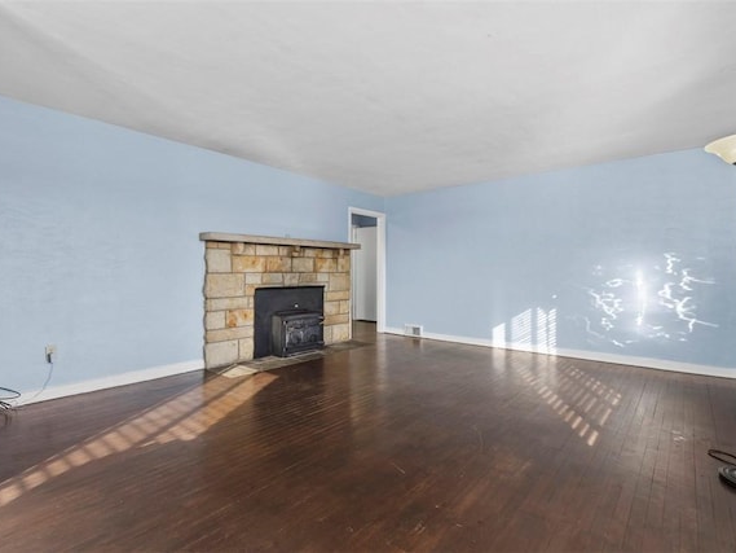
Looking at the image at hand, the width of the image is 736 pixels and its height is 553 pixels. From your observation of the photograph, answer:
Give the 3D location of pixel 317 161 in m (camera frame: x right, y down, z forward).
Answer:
(-0.63, -1.45, 4.81)

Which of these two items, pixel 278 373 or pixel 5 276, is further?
pixel 278 373

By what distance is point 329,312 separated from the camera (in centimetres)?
582

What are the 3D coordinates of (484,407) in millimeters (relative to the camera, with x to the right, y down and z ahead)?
(967, 1085, 3155)

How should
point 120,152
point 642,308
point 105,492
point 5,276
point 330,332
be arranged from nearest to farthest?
point 105,492 → point 5,276 → point 120,152 → point 642,308 → point 330,332

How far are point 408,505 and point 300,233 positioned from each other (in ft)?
13.9

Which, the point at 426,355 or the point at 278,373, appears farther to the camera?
the point at 426,355

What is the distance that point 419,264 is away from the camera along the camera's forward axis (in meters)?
6.53

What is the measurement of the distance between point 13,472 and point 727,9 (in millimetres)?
4622

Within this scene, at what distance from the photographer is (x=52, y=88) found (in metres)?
2.98

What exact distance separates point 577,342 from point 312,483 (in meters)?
4.18

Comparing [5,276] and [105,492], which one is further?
[5,276]

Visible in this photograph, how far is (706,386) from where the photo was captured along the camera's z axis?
147 inches

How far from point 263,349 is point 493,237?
3.64 metres

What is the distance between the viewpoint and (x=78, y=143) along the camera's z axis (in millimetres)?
3502

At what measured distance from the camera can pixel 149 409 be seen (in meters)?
3.11

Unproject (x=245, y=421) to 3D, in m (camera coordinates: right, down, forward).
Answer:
(-0.92, 1.09, 2.88)

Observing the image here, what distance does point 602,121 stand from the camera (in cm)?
344

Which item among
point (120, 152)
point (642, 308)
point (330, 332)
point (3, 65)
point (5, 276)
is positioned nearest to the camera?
point (3, 65)

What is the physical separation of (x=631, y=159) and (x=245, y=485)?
5217 millimetres

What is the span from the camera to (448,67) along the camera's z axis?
2593 mm

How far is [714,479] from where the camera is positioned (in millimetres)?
2055

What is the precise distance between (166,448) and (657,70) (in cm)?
410
